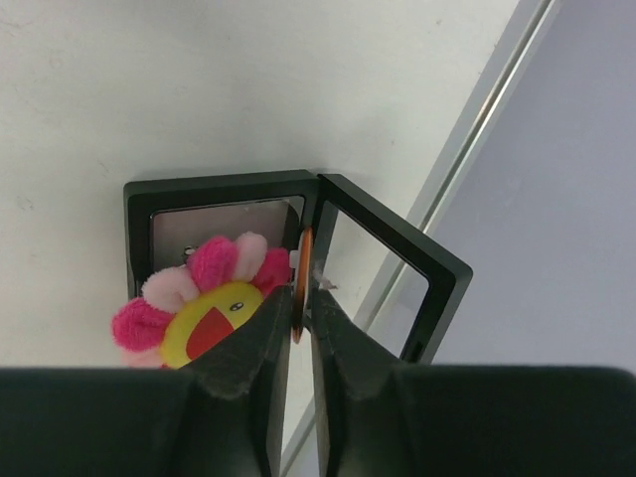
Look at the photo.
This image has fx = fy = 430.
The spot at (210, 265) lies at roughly 13.1 cm from the camera.
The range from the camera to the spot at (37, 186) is 11.9 cm.
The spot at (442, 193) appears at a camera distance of 24.8 cm.
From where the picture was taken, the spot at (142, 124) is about 12.5 cm away.
